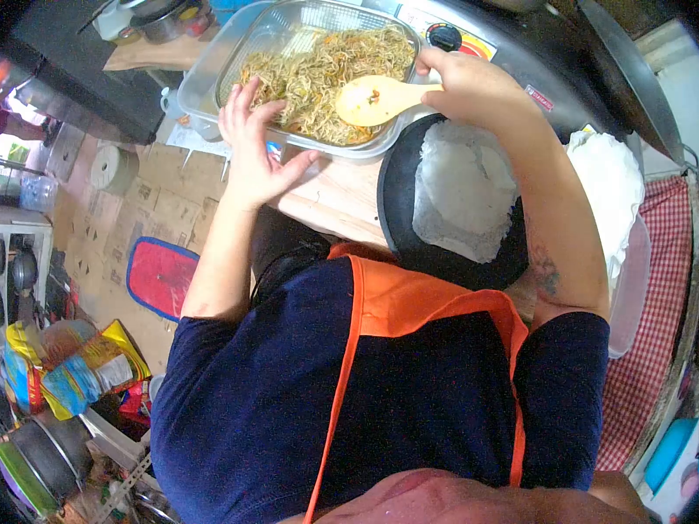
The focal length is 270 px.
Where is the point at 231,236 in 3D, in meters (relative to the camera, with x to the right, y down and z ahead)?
(-0.140, -0.031, 0.300)

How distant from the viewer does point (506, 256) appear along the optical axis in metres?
0.393

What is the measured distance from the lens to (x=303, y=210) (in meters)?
0.385

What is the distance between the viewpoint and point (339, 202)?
38.8cm

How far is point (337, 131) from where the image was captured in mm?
329

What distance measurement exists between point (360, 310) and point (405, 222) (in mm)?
182

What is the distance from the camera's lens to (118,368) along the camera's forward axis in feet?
2.357

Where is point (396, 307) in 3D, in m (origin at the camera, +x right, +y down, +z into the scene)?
(0.046, 0.044, 0.257)

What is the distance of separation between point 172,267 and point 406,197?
3.307 feet

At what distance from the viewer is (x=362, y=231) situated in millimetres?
392

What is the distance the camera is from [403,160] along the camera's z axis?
372 mm

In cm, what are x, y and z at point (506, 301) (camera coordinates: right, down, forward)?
(15.0, 3.7, 22.4)

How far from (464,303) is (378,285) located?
3.61 inches

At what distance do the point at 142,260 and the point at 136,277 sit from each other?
0.266 feet

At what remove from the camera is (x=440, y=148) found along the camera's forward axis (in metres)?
0.373

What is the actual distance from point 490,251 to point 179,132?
1252mm

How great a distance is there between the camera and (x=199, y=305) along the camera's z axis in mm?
303
